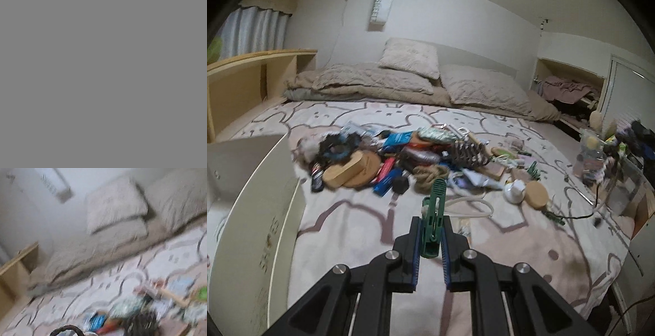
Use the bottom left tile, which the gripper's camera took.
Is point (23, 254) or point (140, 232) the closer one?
point (140, 232)

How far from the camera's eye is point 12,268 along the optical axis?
1.28m

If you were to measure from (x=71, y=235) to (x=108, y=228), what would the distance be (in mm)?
462

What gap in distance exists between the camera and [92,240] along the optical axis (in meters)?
1.12

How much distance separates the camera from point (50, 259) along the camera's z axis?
1.22m

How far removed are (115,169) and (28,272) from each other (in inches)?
37.92

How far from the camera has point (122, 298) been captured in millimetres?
658

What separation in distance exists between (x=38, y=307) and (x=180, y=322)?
0.83m

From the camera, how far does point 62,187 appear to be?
50.58 inches

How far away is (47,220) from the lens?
1.49 m

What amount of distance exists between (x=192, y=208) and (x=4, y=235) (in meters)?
1.49

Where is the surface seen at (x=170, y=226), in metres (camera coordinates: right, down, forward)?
(0.337, -0.137, 0.917)

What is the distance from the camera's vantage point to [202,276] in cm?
51.5

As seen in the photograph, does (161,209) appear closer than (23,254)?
Yes

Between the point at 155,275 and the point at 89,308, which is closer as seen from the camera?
the point at 155,275

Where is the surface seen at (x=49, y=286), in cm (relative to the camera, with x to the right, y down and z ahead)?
(-33.2, 21.1, 112.4)

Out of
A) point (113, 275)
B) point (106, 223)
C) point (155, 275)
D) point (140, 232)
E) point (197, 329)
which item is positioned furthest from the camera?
point (106, 223)

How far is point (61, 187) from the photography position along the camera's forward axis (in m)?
1.28

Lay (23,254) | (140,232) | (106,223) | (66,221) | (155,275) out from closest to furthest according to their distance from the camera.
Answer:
(155,275) < (140,232) < (106,223) < (23,254) < (66,221)

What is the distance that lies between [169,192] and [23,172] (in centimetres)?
107.2

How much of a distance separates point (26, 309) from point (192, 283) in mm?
945

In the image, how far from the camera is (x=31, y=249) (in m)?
1.44

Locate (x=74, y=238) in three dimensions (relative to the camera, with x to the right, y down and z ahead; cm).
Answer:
(-18.5, -8.9, 125.2)
